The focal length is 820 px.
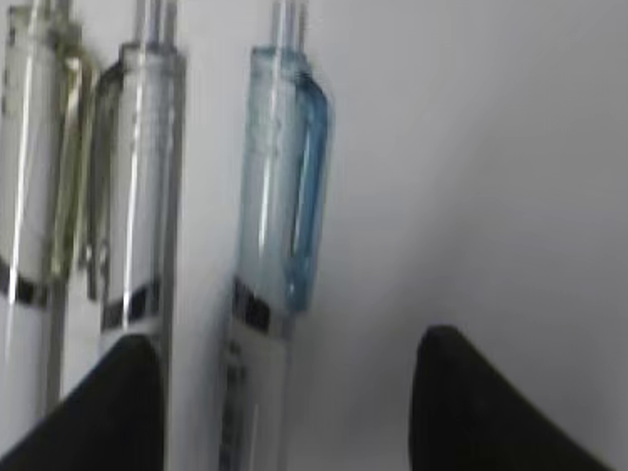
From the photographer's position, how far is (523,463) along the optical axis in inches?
3.33

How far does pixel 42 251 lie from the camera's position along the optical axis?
0.527ft

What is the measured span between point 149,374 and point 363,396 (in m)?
0.071

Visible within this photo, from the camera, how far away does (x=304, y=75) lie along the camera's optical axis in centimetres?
16.2

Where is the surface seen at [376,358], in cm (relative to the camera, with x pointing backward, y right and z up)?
(-16.7, 1.3, -2.5)

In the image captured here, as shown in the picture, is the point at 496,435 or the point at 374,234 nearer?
the point at 496,435

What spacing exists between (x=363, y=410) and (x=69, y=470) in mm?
94

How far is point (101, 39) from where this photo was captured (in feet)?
0.526

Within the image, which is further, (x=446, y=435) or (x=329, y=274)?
(x=329, y=274)

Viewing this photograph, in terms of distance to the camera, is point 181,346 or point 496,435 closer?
point 496,435

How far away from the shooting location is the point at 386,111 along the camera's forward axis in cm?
16.4

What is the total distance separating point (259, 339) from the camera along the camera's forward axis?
165 millimetres

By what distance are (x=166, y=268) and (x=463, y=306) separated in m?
0.061

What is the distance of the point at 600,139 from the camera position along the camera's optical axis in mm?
166

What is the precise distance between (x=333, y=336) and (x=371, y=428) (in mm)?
21

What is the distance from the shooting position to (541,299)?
168 mm

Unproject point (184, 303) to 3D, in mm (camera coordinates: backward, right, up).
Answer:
(-164, -26, -14)

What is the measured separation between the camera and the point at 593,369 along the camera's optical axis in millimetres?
169

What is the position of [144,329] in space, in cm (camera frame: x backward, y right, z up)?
(-16.4, -3.4, -1.9)

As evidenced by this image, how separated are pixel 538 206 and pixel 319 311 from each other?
49mm

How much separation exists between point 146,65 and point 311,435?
0.267ft
